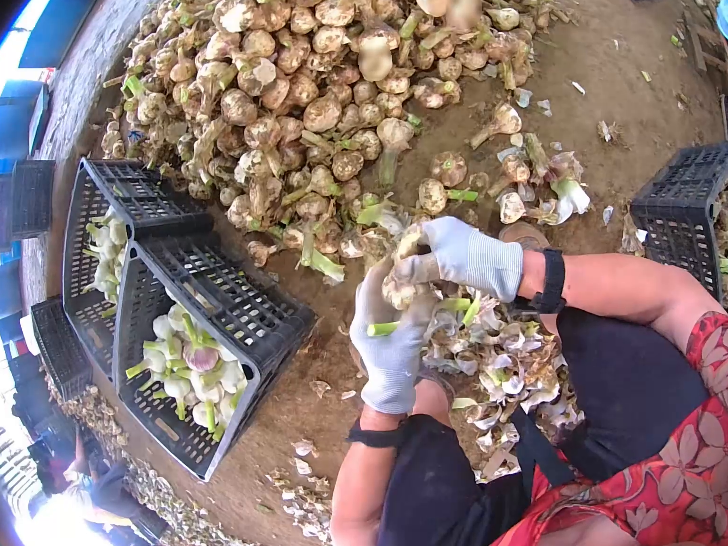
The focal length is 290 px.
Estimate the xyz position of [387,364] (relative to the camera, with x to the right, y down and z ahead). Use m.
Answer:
(0.022, 0.090, 0.276)

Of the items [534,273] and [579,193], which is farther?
[579,193]

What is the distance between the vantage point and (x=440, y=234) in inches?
10.84

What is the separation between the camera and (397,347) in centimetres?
27.3

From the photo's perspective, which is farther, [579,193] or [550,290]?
[579,193]

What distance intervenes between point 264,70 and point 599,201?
23.51 inches

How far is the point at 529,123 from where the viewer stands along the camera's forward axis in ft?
1.323

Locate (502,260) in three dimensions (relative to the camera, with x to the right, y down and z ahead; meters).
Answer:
(0.125, -0.011, 0.242)

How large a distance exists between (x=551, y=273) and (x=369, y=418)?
23.6 centimetres

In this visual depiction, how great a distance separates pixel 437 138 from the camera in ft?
1.449

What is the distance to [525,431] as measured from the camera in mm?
341

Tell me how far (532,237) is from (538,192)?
87 millimetres

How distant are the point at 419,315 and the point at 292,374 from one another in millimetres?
409

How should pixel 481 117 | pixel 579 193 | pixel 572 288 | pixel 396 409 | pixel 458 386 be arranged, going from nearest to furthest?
pixel 572 288 < pixel 396 409 < pixel 579 193 < pixel 481 117 < pixel 458 386

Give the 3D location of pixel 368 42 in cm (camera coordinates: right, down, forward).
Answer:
(-0.1, -31.5, 30.6)

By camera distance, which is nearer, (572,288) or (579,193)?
(572,288)

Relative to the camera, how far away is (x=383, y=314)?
1.010 feet

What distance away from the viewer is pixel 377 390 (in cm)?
28.0

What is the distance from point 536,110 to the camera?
15.56 inches

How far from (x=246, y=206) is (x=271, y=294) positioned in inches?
6.62

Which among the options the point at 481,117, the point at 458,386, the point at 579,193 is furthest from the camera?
the point at 458,386

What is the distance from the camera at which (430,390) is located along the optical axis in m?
0.443

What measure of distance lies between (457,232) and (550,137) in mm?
343
